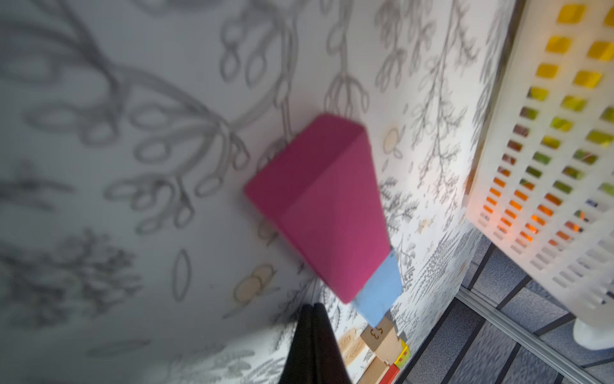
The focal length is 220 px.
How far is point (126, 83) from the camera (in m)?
0.03
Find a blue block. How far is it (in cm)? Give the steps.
Pixel: (374, 300)
Endpoints: (362, 316), (398, 268)
Apparent size = √((398 − 362)² + (316 − 268)²) = 60 px
True size ≈ 2.7 cm
Depth = focal length × true size ÷ apparent size = 220 × 2.7 ÷ 60 = 9.9 cm
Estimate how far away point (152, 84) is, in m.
0.03
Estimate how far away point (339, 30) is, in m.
0.05
